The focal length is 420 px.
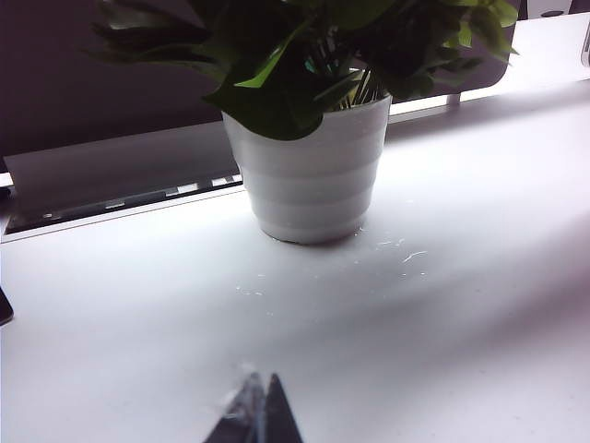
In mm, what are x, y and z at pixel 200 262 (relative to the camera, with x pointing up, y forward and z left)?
(-36, 376, 92)

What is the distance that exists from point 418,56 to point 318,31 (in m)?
0.06

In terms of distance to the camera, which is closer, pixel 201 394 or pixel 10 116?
pixel 201 394

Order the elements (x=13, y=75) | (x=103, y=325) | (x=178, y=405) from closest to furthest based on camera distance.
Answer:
(x=178, y=405) → (x=103, y=325) → (x=13, y=75)

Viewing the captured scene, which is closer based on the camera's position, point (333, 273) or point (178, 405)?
point (178, 405)

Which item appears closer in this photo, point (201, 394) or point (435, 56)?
point (435, 56)

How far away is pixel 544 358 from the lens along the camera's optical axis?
0.876 ft

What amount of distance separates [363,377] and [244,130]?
0.20m

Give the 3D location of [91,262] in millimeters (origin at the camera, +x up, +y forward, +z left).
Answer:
(-37, 386, 194)

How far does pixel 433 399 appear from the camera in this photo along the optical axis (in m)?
0.25

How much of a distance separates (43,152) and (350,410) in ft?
1.48

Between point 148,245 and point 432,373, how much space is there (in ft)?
0.92

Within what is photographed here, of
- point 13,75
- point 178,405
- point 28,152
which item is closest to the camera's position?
point 178,405

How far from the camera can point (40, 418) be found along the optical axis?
248 millimetres

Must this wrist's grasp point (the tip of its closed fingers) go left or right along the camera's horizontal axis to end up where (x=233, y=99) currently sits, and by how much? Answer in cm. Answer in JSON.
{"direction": "left", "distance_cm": 3.1}

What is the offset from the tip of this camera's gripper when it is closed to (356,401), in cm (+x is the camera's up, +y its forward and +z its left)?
(-6.8, 15.2, -4.1)

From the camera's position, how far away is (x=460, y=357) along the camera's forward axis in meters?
0.27

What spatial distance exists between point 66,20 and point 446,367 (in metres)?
0.49

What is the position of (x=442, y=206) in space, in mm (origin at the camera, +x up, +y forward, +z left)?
(17, 440, -147)

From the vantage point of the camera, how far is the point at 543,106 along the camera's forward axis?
70.4 cm

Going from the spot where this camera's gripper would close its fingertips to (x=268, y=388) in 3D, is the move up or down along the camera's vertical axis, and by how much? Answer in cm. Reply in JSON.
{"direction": "down", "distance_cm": 6.4}

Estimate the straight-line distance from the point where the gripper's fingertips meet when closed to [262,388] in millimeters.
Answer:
176

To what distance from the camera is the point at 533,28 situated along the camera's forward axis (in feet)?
2.38

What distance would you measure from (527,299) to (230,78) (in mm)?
263

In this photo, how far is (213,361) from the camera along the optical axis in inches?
10.97

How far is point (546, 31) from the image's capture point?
2.435 ft

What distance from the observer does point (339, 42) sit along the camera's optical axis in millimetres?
254
